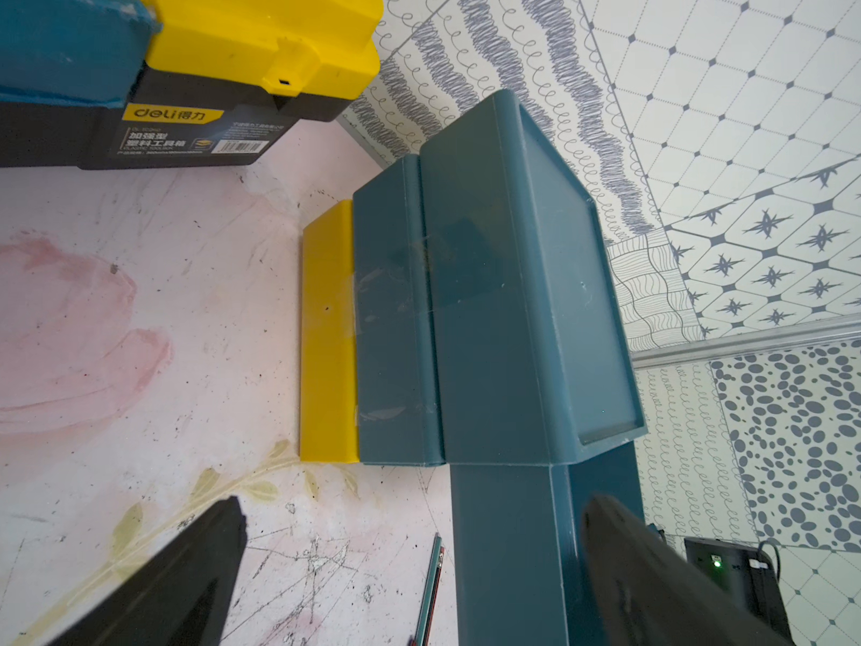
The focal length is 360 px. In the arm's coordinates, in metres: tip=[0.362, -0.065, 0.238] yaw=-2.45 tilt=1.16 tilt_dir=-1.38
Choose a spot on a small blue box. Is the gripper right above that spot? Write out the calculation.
Small blue box: pixel (537, 386)
Spot straight below the gripper: (157, 514)
Gap right in the picture ≈ 0.088 m
Gap up in the picture ≈ 0.052 m
Picture right, in the arm's axes = (cos(yaw), sin(yaw)) = (cos(-2.45), sin(-2.45)) = (-0.770, -0.638)
Picture up, in the arm's axes = (-sin(yaw), cos(yaw)) = (0.638, -0.770)
Move = gap right × picture right + gap up × picture up = 0.088 × (-0.770, -0.638) + 0.052 × (0.638, -0.770) = (-0.035, -0.096) m
Target = tip + move = (0.362, -0.065) + (-0.035, -0.096) = (0.327, -0.161) m
Length of the move = √((-0.035)² + (-0.096)²) = 0.102 m
Lined up (within 0.02 m)? 0.102 ≥ 0.02, so no
